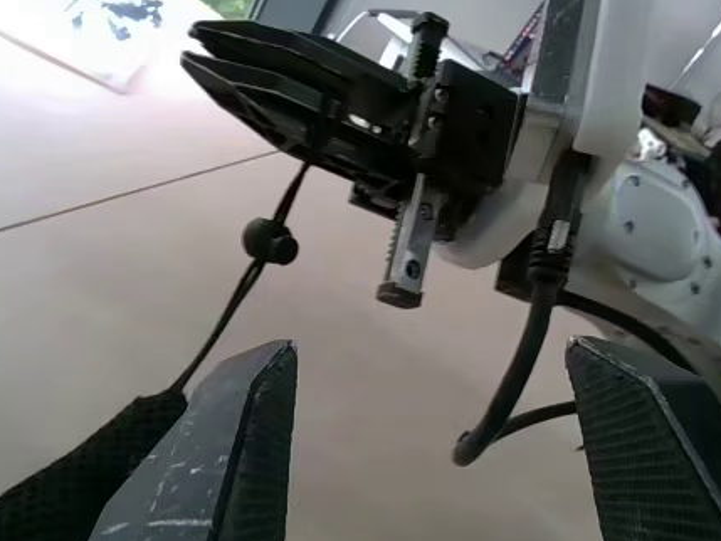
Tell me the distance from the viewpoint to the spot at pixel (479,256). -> 0.231m
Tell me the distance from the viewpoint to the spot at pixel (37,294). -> 0.284m
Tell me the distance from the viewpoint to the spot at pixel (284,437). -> 0.092m
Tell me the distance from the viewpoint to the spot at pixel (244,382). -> 0.081m
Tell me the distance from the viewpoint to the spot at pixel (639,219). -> 0.237m
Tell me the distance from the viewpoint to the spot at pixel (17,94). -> 0.403m
